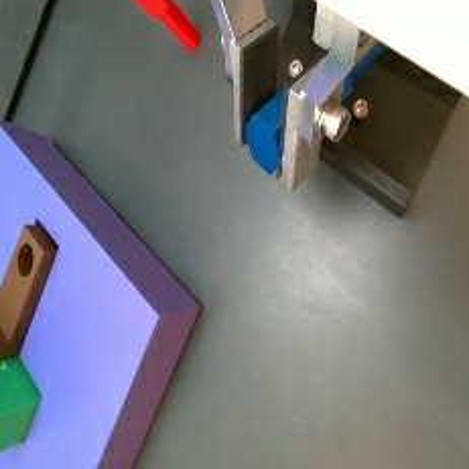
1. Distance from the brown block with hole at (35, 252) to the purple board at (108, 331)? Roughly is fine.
3 inches.
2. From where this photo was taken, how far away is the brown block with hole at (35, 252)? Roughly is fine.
9 inches.
